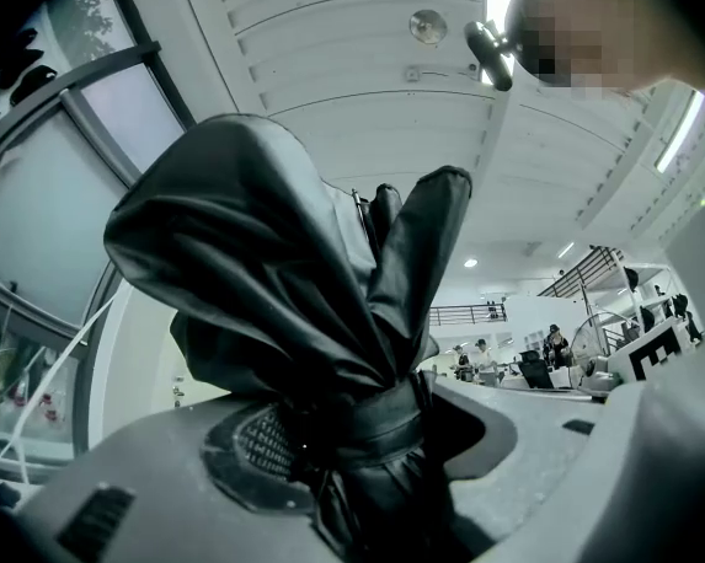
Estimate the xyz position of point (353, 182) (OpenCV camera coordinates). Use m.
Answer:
(0.010, -1.017, 1.780)

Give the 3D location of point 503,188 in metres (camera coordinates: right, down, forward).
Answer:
(1.639, -1.030, 1.568)

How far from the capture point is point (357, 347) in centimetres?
8.0

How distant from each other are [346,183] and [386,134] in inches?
24.89

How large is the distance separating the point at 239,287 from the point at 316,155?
6.211ft

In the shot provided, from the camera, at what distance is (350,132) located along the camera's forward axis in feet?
4.361

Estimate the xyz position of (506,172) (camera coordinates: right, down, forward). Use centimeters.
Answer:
(154.9, -112.3, 140.3)

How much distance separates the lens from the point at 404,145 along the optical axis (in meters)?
1.395

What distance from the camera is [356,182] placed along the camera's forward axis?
1777 millimetres

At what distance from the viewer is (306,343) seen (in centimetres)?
7.8

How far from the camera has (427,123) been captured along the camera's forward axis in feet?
3.916

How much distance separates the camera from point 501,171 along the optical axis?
1.407 metres

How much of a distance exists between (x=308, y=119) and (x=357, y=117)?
40.2 cm

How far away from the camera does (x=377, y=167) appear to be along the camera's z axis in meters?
1.616

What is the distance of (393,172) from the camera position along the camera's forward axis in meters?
1.645
